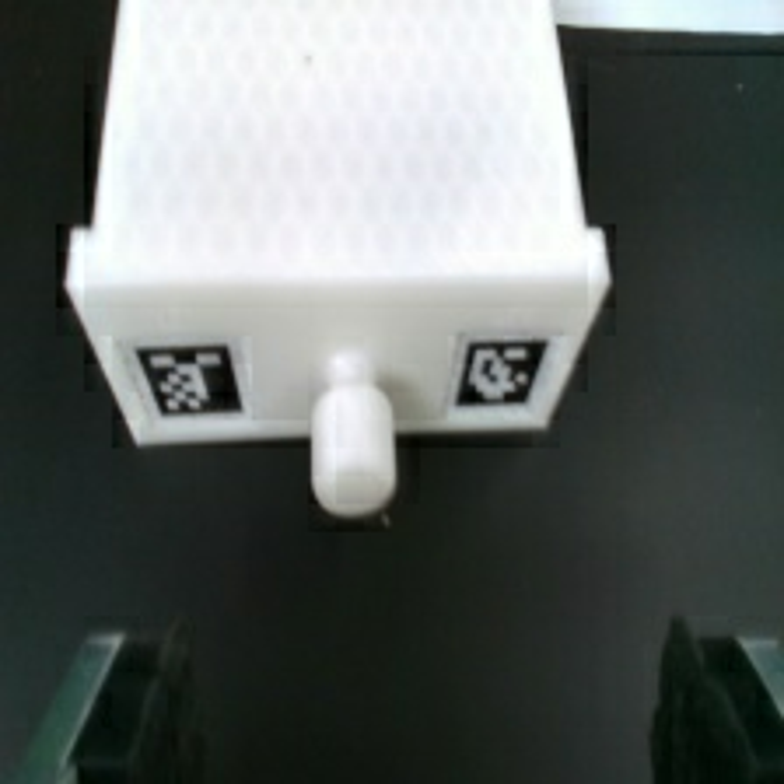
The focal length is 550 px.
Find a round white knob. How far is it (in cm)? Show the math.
Pixel: (355, 474)
Edge pixels: (313, 435), (393, 435)
Apparent size = 393 − 313 = 80 px
Physical size ≈ 1.8 cm
Depth = focal length × physical size ÷ apparent size = 550 × 1.8 ÷ 80 = 12.4 cm
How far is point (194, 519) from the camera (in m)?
0.139
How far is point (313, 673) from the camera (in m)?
0.132
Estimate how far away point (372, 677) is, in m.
0.133
